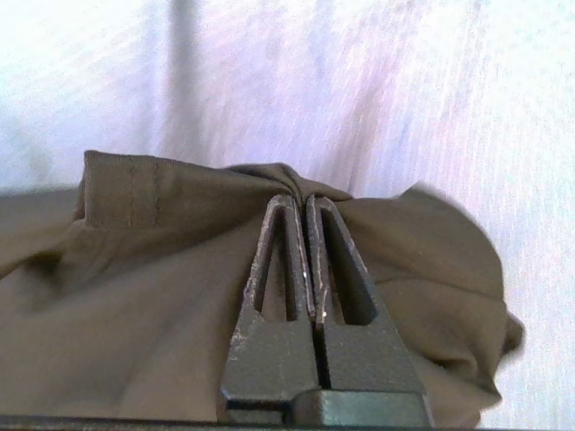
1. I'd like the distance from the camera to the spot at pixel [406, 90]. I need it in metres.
0.222
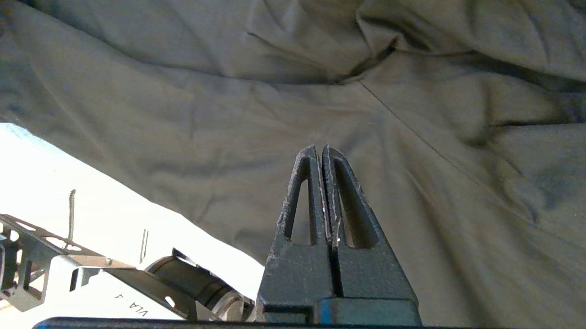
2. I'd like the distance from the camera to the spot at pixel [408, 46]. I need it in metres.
0.181
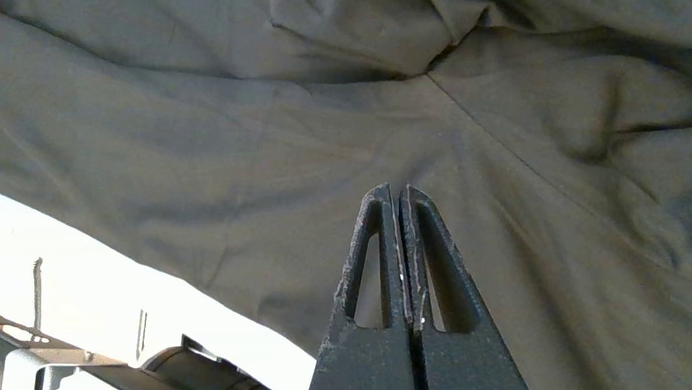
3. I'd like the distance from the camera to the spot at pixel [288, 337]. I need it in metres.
0.242
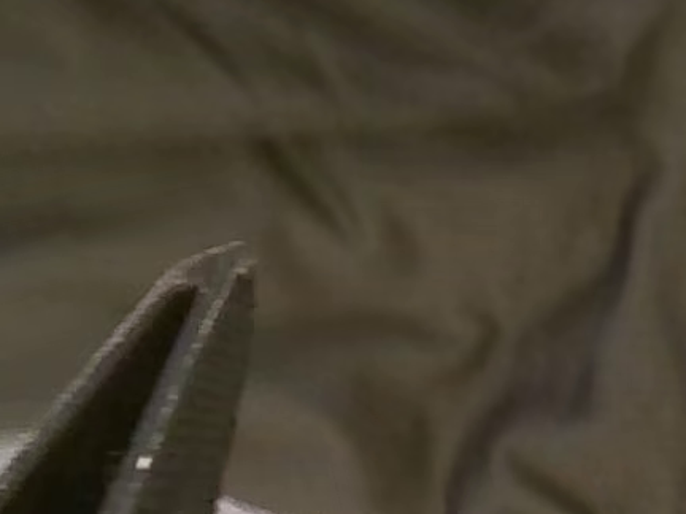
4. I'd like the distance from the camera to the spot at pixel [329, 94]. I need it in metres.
0.225
